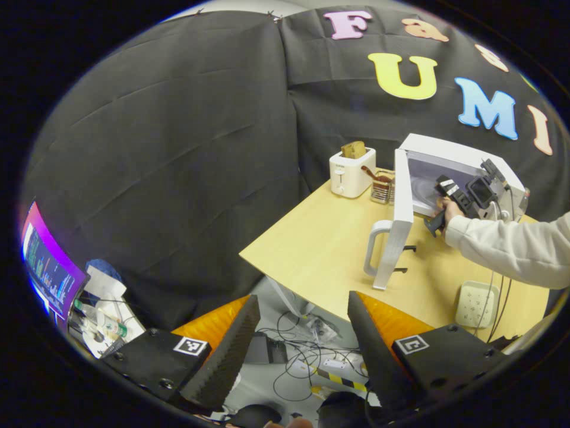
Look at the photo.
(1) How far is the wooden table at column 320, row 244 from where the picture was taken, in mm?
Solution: about 589 mm
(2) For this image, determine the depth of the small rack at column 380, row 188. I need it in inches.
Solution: about 26.7 in
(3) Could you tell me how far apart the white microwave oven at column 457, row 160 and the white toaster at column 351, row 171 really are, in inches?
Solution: about 16.0 in
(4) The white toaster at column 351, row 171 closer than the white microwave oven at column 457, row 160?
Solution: no
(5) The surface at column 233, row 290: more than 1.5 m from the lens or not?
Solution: no
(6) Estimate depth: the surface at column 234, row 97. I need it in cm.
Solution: about 73.2 cm
